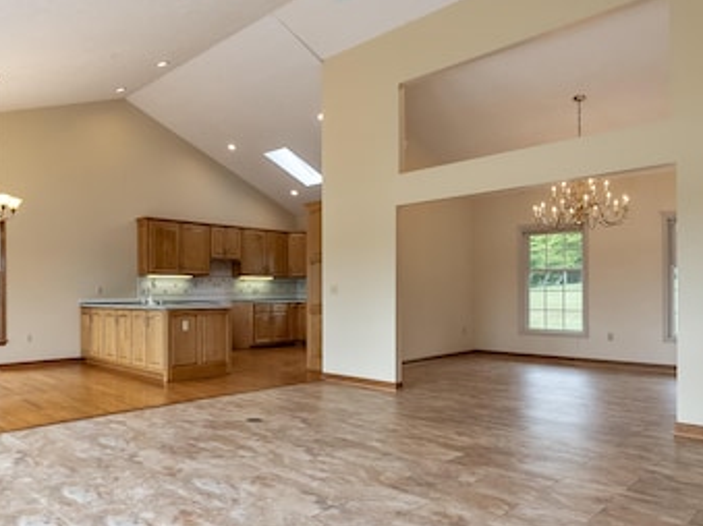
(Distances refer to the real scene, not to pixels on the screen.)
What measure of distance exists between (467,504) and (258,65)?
20.2ft

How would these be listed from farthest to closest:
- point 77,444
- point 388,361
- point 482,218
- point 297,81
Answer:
point 482,218, point 297,81, point 388,361, point 77,444

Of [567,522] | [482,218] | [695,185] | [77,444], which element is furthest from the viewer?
[482,218]

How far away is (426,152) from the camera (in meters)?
8.75

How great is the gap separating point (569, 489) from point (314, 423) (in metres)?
2.01

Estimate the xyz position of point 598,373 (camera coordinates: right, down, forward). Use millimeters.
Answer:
(3151, 1507, 8091)

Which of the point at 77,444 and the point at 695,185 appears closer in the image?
the point at 77,444

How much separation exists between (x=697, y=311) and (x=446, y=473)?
7.87 ft

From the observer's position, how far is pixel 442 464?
3.68 meters

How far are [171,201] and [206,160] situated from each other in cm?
116

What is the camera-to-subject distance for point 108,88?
7515 mm

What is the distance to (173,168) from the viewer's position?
31.3 ft

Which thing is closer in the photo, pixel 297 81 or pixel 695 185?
pixel 695 185

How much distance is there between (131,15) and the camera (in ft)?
16.3

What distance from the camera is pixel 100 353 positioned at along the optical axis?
7.53 metres

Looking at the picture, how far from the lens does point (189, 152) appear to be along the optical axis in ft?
32.3

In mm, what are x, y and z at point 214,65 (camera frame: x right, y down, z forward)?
(-1936, -2718, 7531)

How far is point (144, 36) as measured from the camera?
18.7 ft

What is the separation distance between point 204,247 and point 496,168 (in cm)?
587

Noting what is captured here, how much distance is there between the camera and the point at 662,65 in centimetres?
628

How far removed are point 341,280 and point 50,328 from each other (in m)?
4.52

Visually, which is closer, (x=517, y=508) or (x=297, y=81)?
(x=517, y=508)

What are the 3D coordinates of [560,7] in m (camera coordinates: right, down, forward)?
(1.66, -2.13, 5.20)
